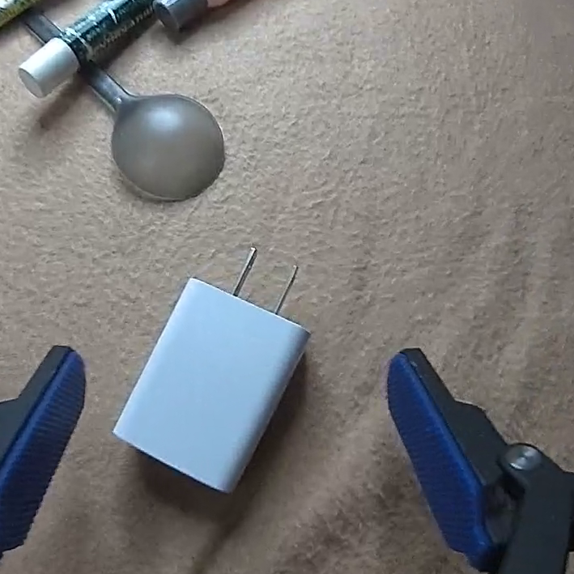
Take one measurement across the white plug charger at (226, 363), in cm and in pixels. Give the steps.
Actual size ~ 3.4 cm
Edges: (161, 331), (282, 391)
Size in the image = sqrt((282 - 161)**2 + (391 - 331)**2) = 135 px
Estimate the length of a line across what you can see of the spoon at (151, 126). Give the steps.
Actual size ~ 3.4 cm
Edges: (111, 141), (204, 107)
Size in the image = sqrt((204 - 111)**2 + (141 - 107)**2) = 99 px
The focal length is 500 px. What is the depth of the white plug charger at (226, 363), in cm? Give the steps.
Distance from the camera = focal length * actual size / size in the image = 500 * 3.4 / 135 = 12.6 cm
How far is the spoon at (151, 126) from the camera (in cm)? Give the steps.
Distance from the camera = focal length * actual size / size in the image = 500 * 3.4 / 99 = 17.2 cm
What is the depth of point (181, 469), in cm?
11.1
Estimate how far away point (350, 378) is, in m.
0.139
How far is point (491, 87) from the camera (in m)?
0.175
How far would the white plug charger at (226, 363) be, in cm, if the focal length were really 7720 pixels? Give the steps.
Distance from the camera = focal length * actual size / size in the image = 7720 * 3.4 / 135 = 194.4 cm
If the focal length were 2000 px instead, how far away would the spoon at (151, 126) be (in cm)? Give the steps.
Distance from the camera = focal length * actual size / size in the image = 2000 * 3.4 / 99 = 68.7 cm
